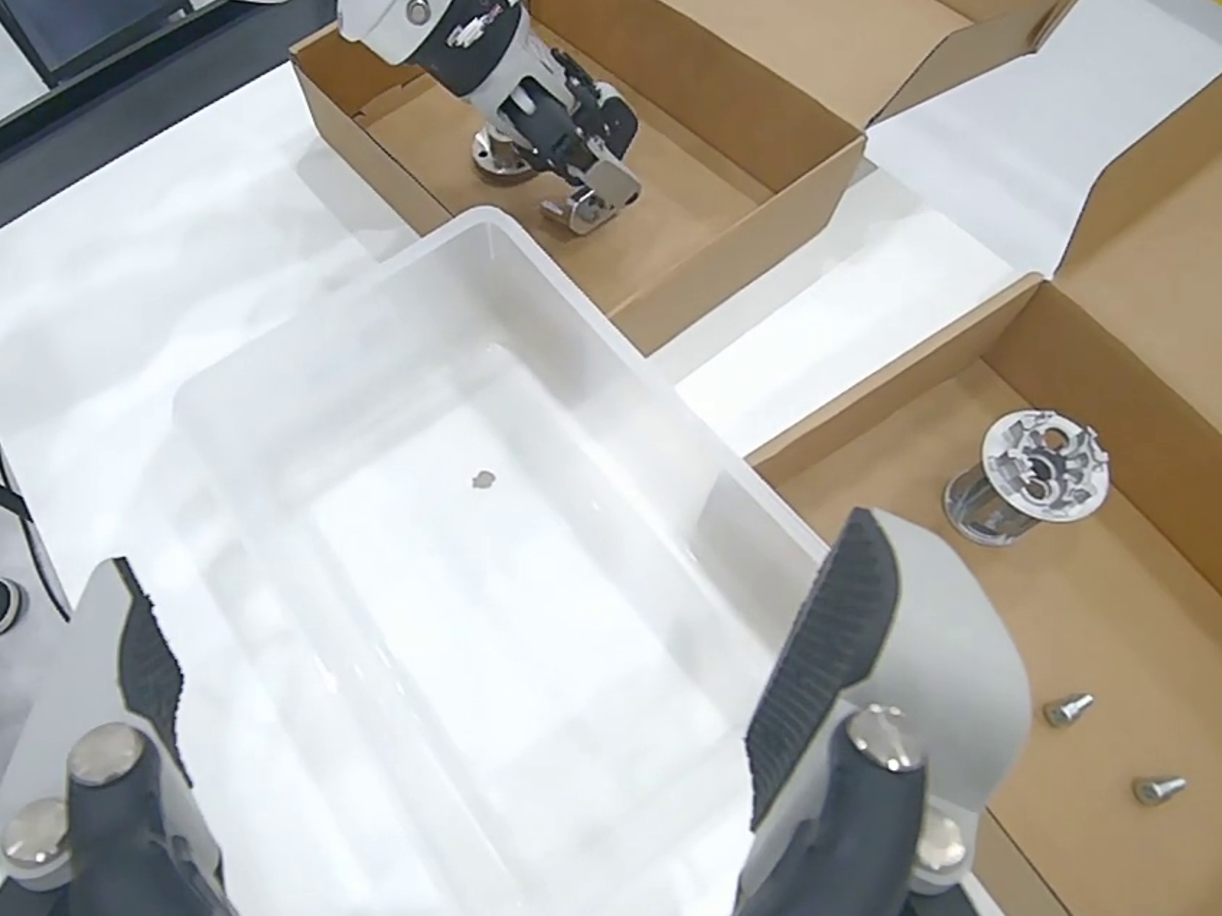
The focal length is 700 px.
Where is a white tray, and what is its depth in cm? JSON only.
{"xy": [528, 597], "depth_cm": 37.3}
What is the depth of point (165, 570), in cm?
39.2
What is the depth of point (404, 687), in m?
0.360
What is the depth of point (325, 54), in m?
0.489
